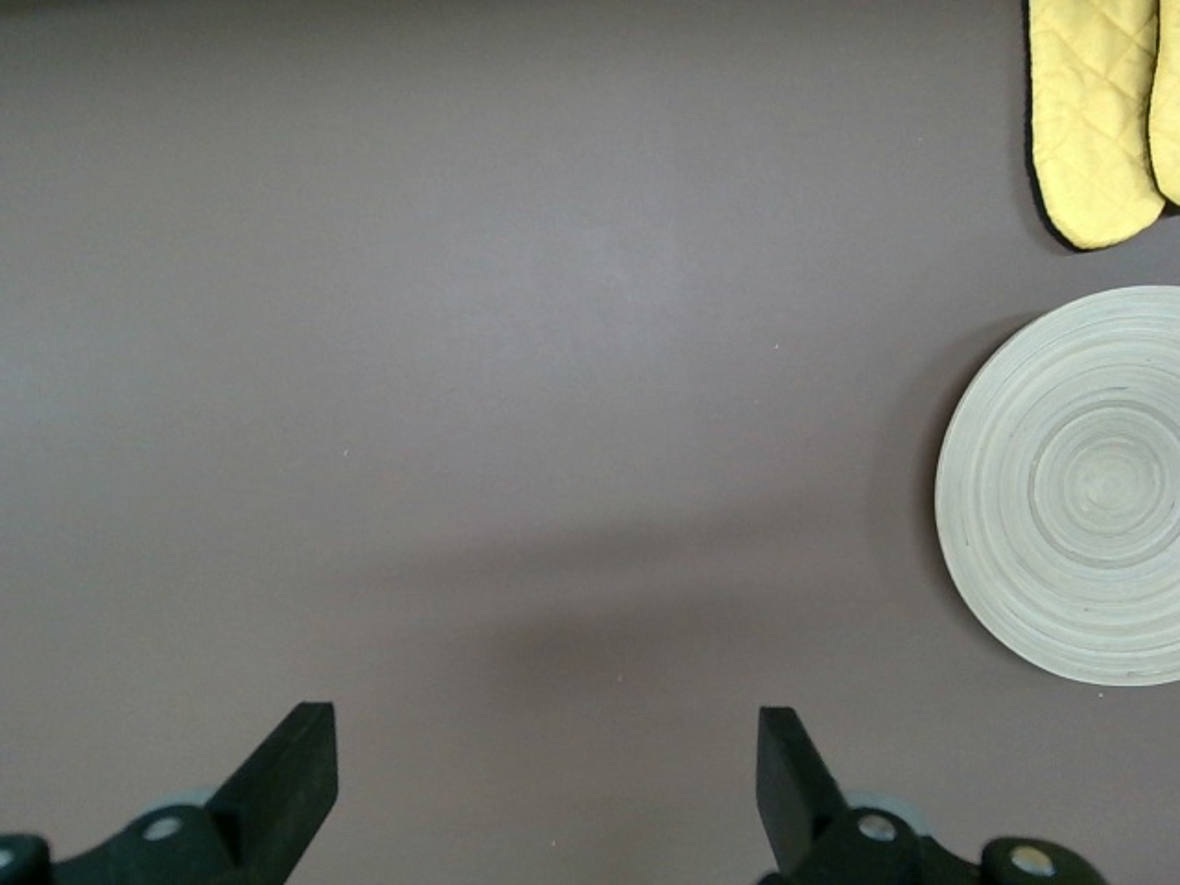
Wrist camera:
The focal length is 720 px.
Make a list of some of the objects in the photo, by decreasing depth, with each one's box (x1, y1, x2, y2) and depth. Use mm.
- round white plate: [937, 286, 1180, 686]; 540 mm
- yellow oven mitt: [1027, 0, 1163, 249]; 515 mm

